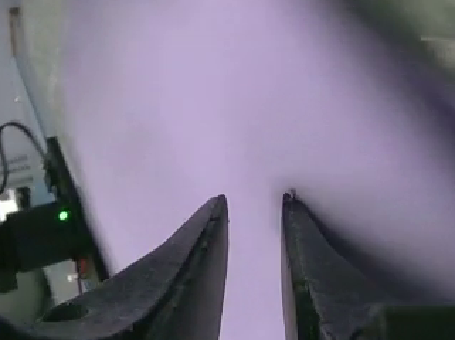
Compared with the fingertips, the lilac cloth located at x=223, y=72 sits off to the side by 1.3 cm left.
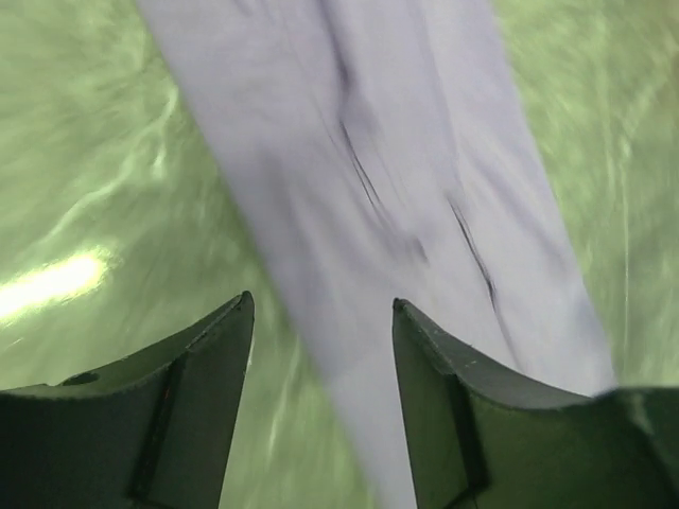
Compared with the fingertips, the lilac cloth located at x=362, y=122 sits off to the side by 2.1 cm right.
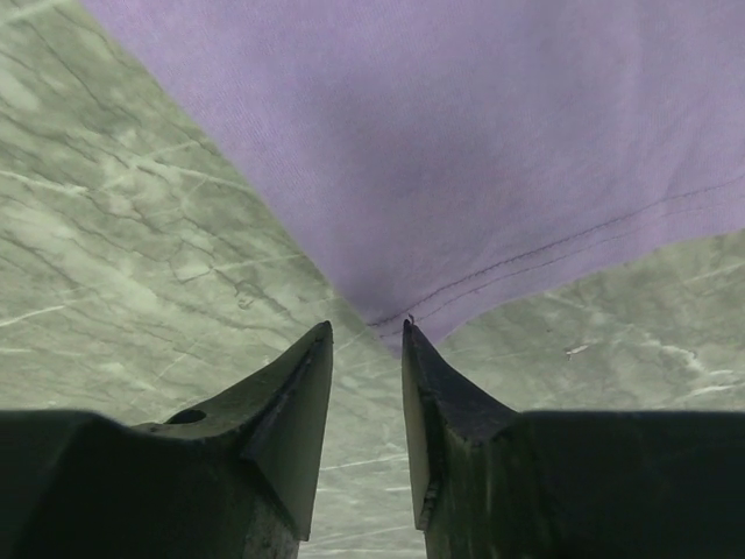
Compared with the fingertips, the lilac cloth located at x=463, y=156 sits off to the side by 2.7 cm right.
